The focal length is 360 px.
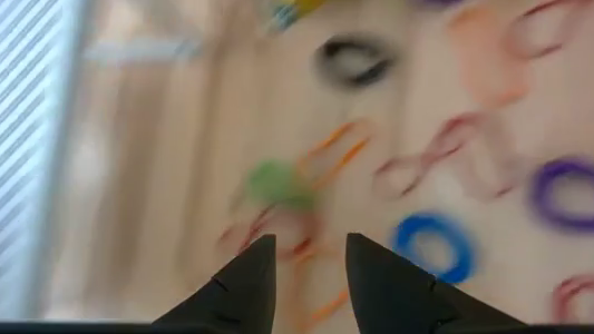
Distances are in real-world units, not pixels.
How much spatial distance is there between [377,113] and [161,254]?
222 mm

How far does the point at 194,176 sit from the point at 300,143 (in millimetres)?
100

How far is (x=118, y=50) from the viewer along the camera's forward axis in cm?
36.4

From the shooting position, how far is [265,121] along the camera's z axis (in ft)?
1.012

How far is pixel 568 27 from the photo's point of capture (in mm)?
259

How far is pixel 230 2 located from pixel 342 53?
12.2cm

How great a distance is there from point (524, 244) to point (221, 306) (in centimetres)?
24.7

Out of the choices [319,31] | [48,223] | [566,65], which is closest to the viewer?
[48,223]

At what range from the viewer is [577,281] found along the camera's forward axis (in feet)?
0.763

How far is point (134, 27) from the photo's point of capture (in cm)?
36.4

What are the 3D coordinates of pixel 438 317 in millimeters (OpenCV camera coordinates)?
(24, 25, 60)

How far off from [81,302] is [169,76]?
23.3 centimetres

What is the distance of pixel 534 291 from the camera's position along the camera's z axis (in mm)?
238

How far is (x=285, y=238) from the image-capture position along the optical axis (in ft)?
0.942

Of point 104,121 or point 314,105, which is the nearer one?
point 314,105

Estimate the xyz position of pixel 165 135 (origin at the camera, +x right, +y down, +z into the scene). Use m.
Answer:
(-0.124, -0.030, 0.334)

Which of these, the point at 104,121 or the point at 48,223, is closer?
the point at 48,223

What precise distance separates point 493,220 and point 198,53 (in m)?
0.281

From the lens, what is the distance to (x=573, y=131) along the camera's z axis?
0.811 ft

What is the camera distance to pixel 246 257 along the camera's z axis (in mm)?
86

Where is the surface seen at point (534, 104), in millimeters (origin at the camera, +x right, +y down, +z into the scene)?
(163, -43, 256)

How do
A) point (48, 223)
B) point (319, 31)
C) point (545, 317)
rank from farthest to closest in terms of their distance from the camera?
point (319, 31), point (545, 317), point (48, 223)
